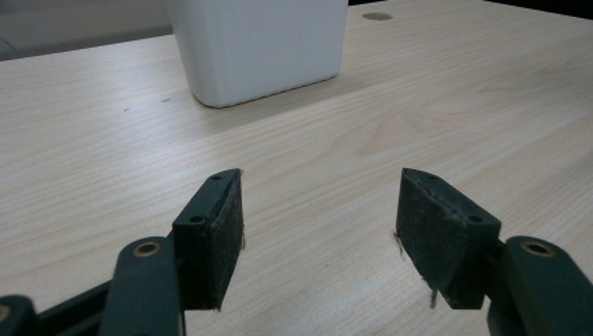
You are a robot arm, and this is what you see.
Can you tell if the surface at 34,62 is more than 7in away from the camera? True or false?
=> True.
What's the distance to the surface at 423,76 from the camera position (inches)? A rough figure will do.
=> That's 12in.
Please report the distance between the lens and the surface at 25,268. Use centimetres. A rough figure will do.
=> I'd say 14cm.
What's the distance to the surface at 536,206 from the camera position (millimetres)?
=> Around 169mm.
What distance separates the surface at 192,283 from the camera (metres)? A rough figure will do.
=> About 0.07m from the camera.
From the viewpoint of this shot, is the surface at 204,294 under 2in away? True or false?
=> False.
